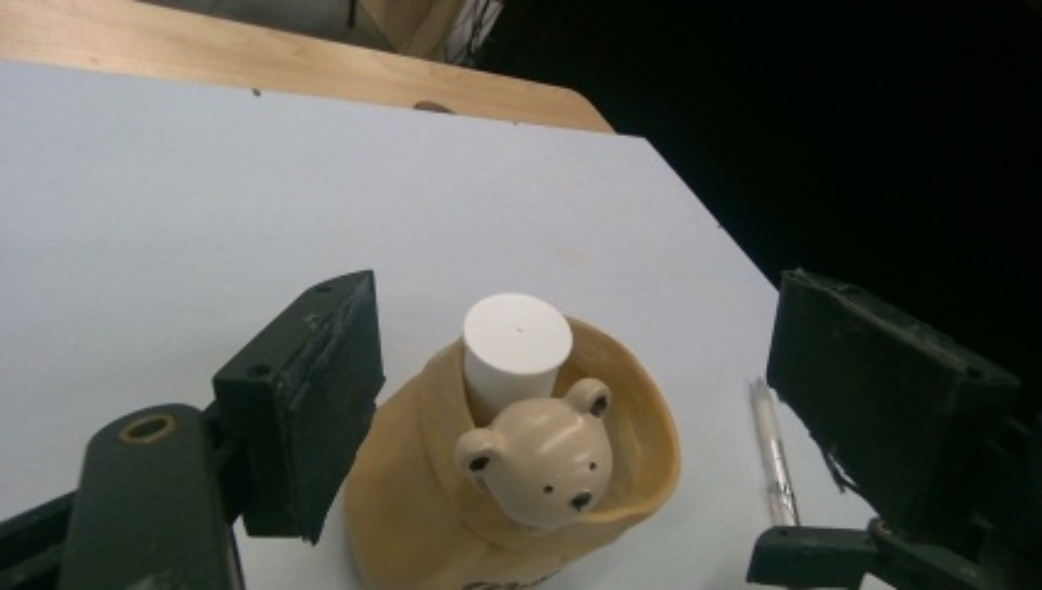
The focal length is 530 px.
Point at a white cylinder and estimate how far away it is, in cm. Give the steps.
Location: (514, 328)
Edges: (464, 359), (570, 353)
Size in pixels = √((570 − 464)² + (359 − 353)²) = 106 px
Physical size ≈ 2.5 cm
Distance = focal length × physical size / size in pixels = 530 × 2.5 / 106 = 12.5 cm
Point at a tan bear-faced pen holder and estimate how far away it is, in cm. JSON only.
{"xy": [436, 537], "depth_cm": 13.7}
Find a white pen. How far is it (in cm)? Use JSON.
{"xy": [780, 485], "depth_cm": 30.1}
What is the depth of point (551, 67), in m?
1.415
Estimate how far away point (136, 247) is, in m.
0.194
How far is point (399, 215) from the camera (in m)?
0.282
